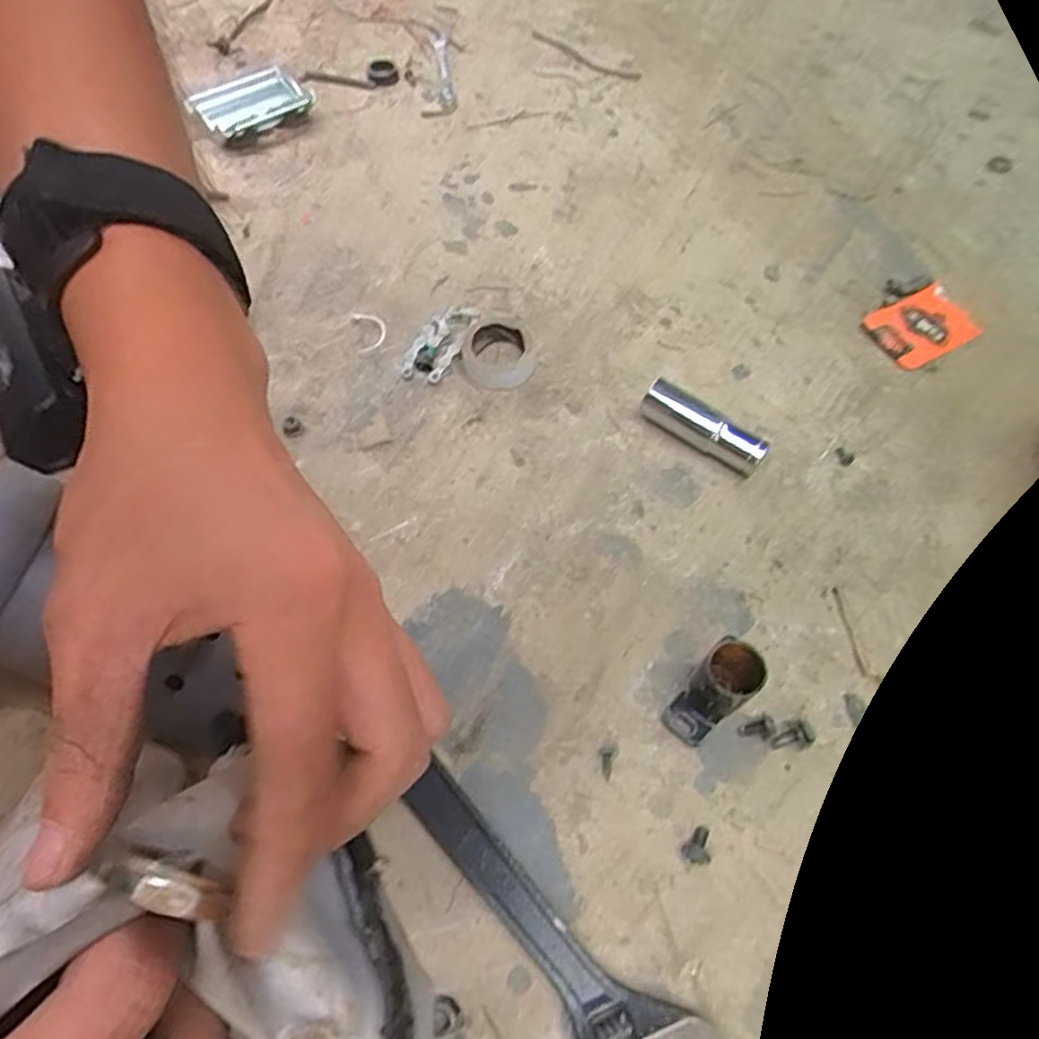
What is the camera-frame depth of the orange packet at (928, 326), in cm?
47.3
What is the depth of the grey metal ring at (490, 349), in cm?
44.8
